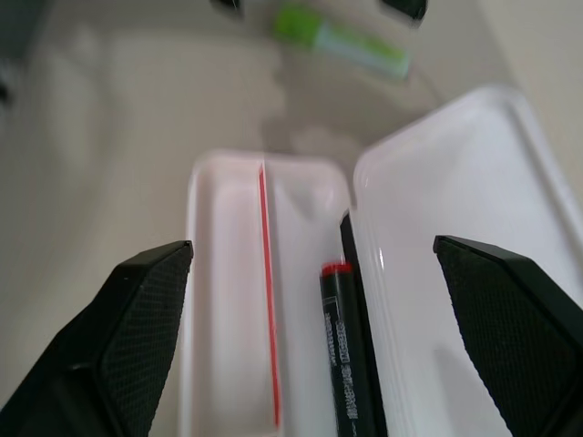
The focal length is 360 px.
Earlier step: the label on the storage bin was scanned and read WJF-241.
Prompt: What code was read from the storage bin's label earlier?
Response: WJF-241

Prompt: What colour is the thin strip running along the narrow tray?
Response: The thin strip is red.

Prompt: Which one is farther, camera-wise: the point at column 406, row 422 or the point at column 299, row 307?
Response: The point at column 299, row 307

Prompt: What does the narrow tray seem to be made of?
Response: It seems to be made of plastic.

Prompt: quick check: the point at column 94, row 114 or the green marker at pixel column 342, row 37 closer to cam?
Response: The point at column 94, row 114

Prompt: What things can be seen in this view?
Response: There are two white trays, a black marker with a red end, a thin red strip, a blurry green marker and the gripper's black fingers.

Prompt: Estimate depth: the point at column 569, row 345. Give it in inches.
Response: 2.3 in

